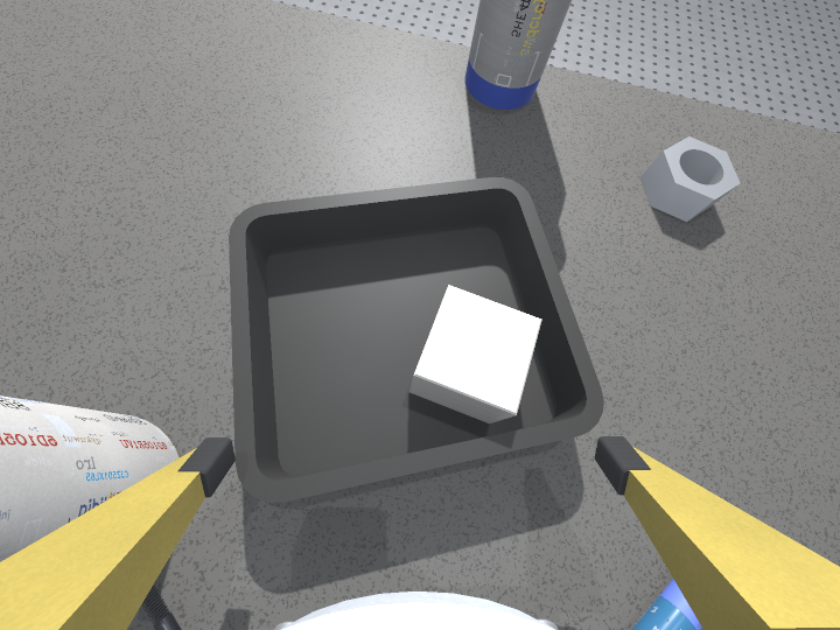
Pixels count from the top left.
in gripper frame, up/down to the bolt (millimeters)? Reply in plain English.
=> Relative to where the jaws point in the wrist view, the bolt is 67 mm down.
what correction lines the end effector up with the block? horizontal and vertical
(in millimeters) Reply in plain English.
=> Centering the claw on the block means moving it 22 mm to the right and 16 mm up.
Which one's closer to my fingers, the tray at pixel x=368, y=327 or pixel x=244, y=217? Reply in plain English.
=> Between the tray and pixel x=244, y=217, the closer to the fingers is the tray.
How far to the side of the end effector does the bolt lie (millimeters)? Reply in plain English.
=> Laterally, the bolt lies away from the gripper tips by 90 mm to the left.
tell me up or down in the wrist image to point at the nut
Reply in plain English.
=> In the camera picture, the jaws need to travel toward the nut by going up.
